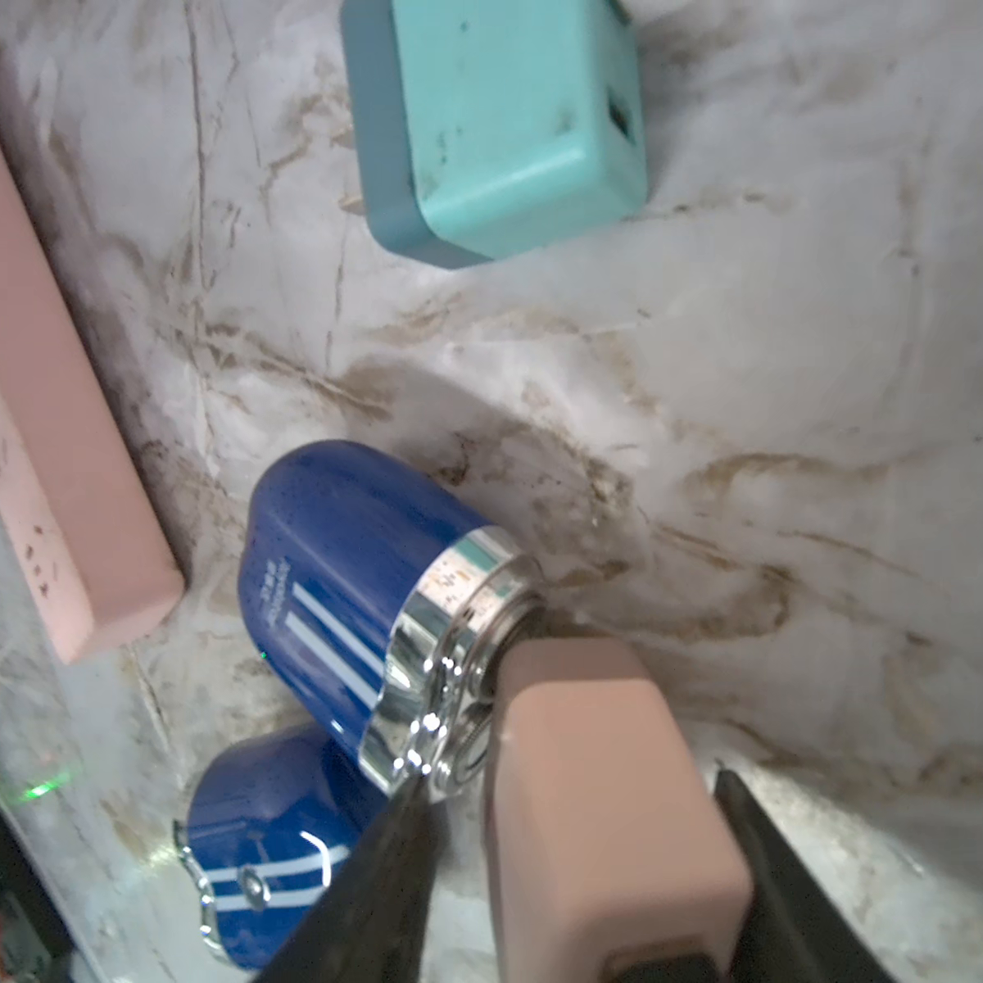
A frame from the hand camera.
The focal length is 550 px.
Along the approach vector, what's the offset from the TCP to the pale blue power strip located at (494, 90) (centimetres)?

3.5 cm

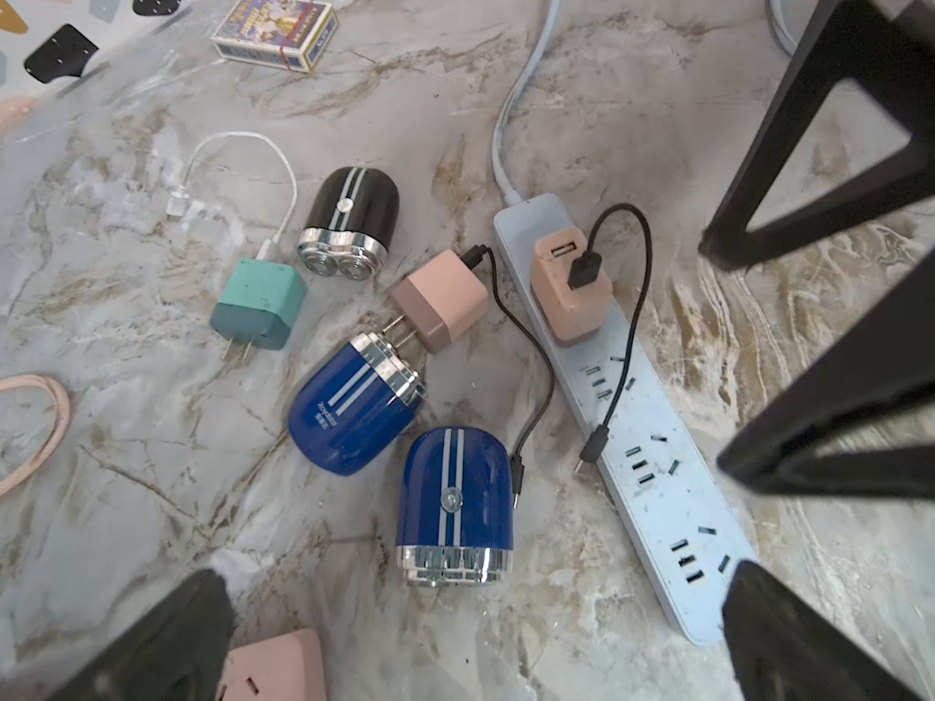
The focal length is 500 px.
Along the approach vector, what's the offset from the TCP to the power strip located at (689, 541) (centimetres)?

9.3 cm

